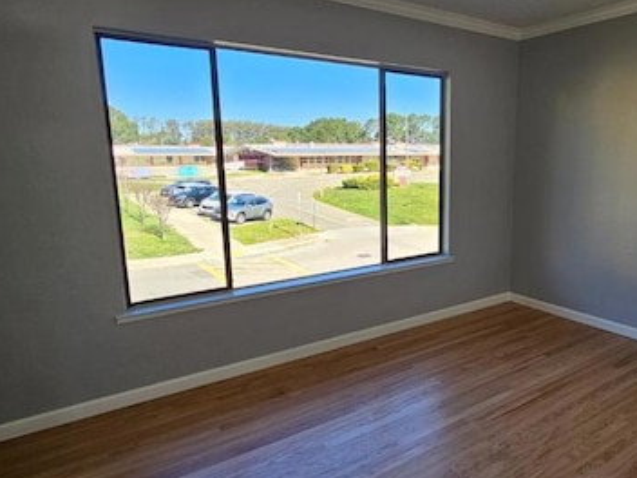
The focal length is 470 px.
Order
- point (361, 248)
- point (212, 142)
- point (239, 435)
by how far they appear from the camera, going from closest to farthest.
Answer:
1. point (239, 435)
2. point (212, 142)
3. point (361, 248)

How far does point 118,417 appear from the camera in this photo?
2954 mm

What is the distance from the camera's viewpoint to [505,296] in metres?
4.59

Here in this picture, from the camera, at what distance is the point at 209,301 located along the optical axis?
3.22 m

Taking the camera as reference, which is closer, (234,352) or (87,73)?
(87,73)

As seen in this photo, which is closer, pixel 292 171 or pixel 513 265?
pixel 292 171

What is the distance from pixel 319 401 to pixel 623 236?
271 cm

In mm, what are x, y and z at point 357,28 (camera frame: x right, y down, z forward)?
(317, -1536, 3459)

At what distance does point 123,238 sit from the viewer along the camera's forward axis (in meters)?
3.00

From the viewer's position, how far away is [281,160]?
3.46 metres

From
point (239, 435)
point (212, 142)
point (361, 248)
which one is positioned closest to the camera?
point (239, 435)

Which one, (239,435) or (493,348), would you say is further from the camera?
(493,348)

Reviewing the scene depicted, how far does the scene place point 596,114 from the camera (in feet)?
11.7

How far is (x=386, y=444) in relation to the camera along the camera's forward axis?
243 centimetres

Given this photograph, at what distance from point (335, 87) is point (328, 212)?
0.94 metres

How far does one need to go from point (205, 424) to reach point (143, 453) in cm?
33

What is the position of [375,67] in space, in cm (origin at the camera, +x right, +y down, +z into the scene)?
(48, -133, 367)

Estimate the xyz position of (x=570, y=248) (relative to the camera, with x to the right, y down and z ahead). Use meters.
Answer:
(2.28, 0.09, 3.91)

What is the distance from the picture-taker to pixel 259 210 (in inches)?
135

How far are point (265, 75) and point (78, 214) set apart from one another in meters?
1.42

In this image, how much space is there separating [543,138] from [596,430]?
2.66 meters

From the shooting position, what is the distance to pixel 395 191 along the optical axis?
3949mm

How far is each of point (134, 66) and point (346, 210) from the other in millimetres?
1711
